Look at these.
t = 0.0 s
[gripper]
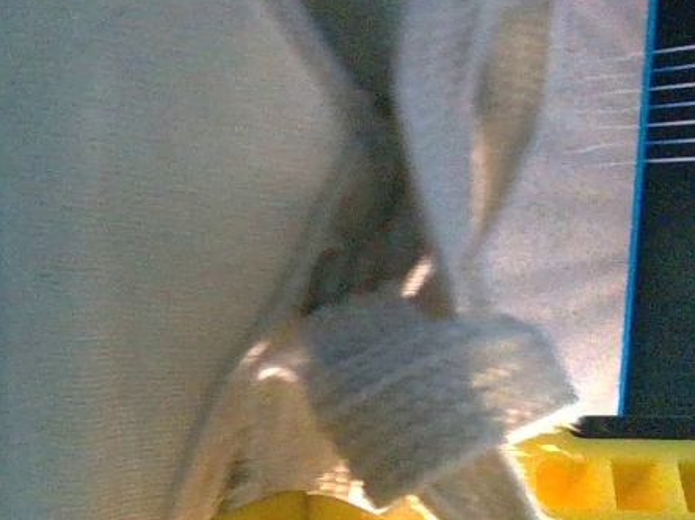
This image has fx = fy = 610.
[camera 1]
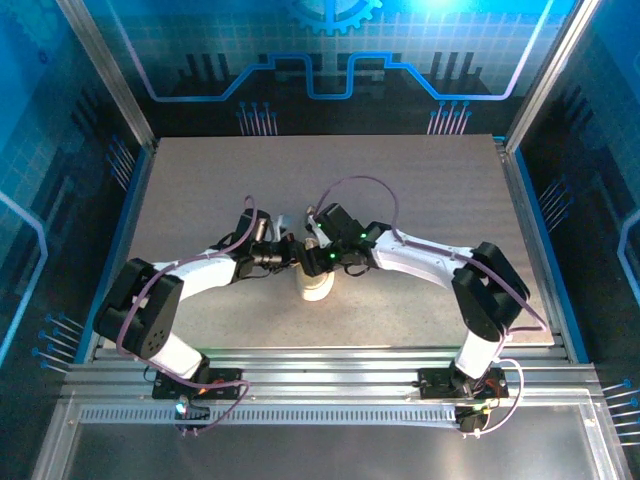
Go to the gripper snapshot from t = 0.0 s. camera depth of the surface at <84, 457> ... 0.13 m
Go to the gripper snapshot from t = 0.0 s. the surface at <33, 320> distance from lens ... 0.12 m
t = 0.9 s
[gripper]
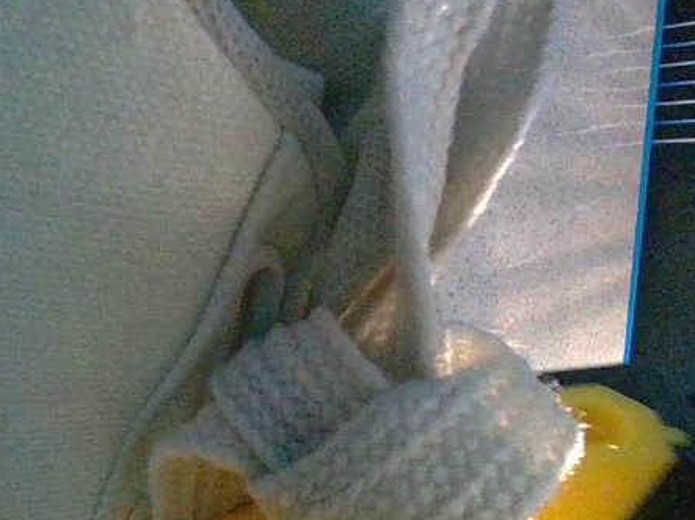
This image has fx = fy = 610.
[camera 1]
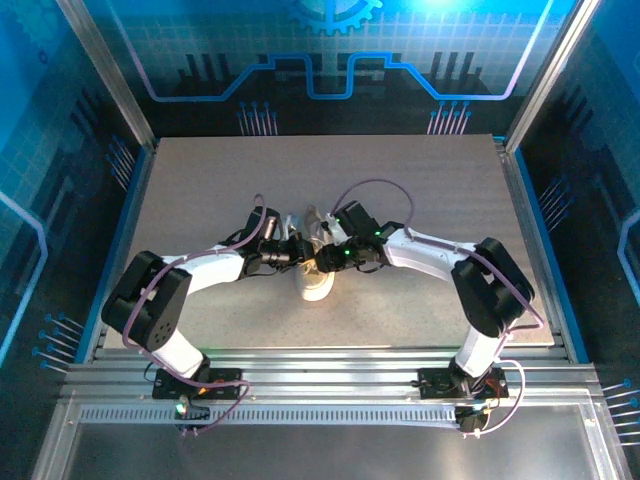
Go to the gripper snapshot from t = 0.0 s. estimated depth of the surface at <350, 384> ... 0.08 m
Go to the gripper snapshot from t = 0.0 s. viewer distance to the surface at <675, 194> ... 0.67 m
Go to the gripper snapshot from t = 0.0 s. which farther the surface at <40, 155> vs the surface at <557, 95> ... The surface at <557, 95>
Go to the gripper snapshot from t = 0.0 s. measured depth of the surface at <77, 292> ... 0.13 m
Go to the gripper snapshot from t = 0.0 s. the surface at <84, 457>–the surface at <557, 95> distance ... 0.37 m
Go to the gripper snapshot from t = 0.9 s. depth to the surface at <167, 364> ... 0.07 m
